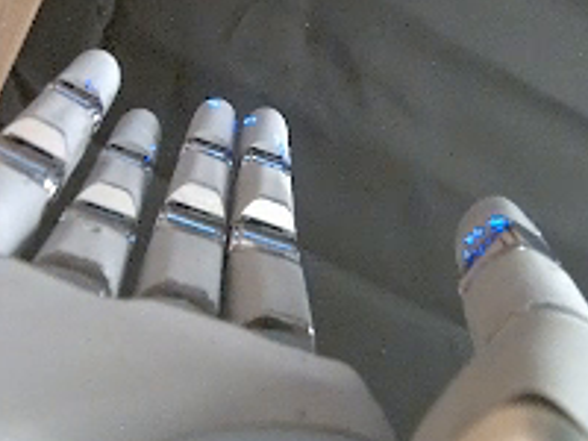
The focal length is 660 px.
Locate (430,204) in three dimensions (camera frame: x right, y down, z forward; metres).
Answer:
(0.117, -0.016, 0.571)

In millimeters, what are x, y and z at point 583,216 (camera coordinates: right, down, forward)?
(256, -7, 593)

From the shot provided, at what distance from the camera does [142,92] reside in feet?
1.696

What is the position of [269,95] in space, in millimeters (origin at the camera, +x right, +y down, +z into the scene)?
(-21, -96, 530)

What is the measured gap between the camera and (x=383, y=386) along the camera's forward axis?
60.7 centimetres

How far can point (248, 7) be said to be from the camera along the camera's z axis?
512mm

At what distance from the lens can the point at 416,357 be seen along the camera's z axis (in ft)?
1.982

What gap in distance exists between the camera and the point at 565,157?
57.8 centimetres

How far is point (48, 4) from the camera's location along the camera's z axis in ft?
1.613

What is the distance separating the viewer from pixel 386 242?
0.574 metres

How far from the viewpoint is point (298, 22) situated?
0.520 m

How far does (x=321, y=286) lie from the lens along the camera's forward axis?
57.7 cm

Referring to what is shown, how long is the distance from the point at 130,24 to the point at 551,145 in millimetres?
368
